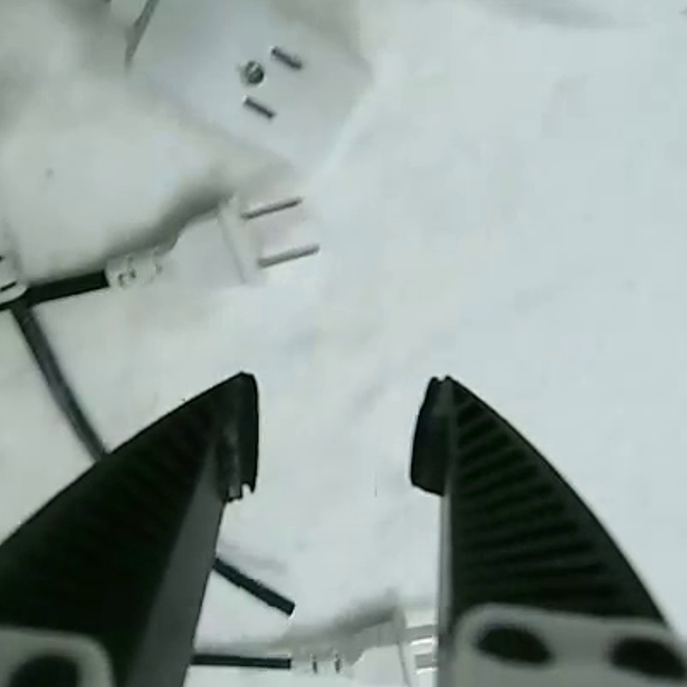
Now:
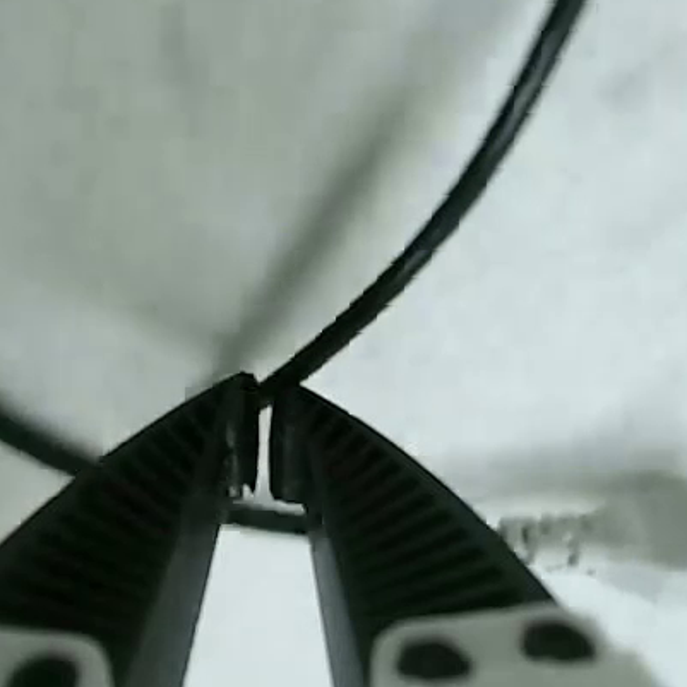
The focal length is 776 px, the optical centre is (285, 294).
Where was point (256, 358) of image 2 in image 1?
hidden
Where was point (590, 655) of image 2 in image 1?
on the gripper
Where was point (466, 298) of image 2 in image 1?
hidden
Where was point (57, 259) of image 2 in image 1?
out of view
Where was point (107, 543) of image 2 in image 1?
on the gripper
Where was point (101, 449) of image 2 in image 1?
hidden
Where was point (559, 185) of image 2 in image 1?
hidden
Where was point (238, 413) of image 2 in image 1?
on the gripper
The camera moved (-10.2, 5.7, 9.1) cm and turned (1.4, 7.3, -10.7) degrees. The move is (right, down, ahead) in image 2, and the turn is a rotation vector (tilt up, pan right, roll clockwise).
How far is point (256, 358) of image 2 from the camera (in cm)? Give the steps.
Match in image 1: hidden, so can't triangulate
Depth by eye ≈ 13.0 cm
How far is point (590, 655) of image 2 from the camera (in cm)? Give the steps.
Match in image 1: it moves with the camera, so can't triangulate
Depth by eye ≈ 7.3 cm
